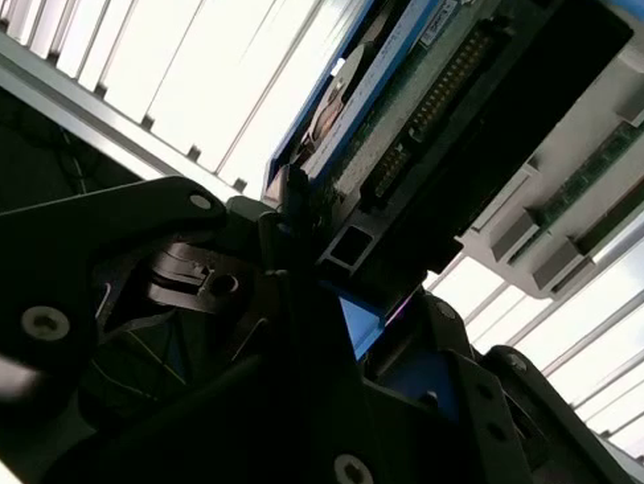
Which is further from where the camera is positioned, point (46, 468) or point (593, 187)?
point (593, 187)

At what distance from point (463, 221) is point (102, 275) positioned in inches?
2.90

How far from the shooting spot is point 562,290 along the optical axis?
35.6 centimetres

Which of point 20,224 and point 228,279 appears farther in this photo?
point 228,279

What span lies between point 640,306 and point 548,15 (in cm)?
35.7

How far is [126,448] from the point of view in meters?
0.062

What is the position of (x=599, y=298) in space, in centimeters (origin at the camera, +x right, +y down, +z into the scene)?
(20.0, 4.1, 38.8)

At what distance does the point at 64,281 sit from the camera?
74 millimetres

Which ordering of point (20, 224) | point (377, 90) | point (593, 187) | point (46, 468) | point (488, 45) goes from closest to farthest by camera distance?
1. point (46, 468)
2. point (20, 224)
3. point (488, 45)
4. point (377, 90)
5. point (593, 187)

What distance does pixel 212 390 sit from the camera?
0.077m

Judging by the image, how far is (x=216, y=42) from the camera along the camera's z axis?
34.4cm

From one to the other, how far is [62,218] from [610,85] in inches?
12.84

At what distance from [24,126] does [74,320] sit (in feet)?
4.775

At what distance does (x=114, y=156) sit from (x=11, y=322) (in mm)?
348

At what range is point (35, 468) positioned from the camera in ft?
0.199

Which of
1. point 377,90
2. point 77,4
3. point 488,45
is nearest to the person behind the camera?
point 488,45

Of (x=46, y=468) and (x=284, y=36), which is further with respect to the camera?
(x=284, y=36)

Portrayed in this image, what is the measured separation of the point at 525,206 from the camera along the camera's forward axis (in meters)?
0.351

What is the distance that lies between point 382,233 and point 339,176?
2.5 centimetres

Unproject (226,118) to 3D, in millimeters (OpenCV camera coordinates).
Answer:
(-67, -86, 364)

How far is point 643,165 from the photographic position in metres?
0.335

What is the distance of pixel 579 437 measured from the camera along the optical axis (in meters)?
0.104

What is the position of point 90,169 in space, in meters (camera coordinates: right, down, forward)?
(-0.600, -0.187, 1.323)
